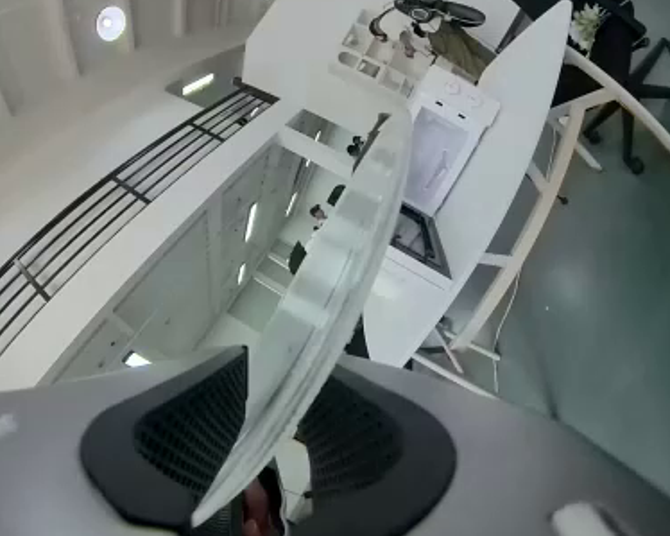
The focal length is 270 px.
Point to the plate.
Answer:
[332, 291]

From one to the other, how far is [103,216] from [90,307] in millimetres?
1112

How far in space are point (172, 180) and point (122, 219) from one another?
788 mm

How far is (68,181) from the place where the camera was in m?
2.091

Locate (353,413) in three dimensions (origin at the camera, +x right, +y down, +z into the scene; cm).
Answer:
(0.7, 4.7, 8.5)

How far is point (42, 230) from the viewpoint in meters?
1.789

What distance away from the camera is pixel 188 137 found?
306.9 cm

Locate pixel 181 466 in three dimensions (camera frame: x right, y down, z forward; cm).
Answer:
(-4.7, 6.9, 7.3)

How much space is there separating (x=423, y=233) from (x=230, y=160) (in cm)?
293.6

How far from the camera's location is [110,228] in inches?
89.11

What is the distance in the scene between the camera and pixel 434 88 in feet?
2.241

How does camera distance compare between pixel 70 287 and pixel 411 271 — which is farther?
pixel 70 287

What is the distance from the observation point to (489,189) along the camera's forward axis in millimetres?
667

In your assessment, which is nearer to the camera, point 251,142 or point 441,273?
point 441,273

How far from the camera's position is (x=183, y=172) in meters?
2.862

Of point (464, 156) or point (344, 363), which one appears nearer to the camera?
point (344, 363)

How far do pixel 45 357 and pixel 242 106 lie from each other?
168.37 inches

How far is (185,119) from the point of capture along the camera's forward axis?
313.2 cm
